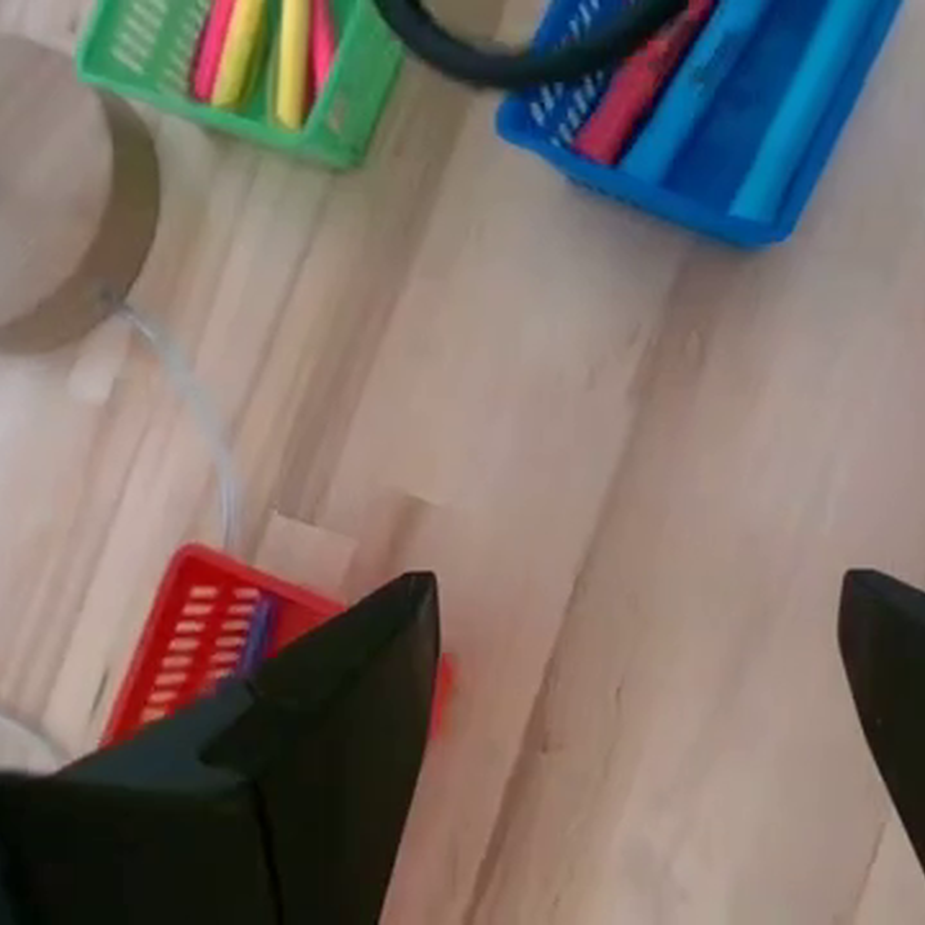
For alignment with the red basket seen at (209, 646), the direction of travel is left.
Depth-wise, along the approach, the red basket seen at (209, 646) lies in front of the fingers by 186 millimeters.
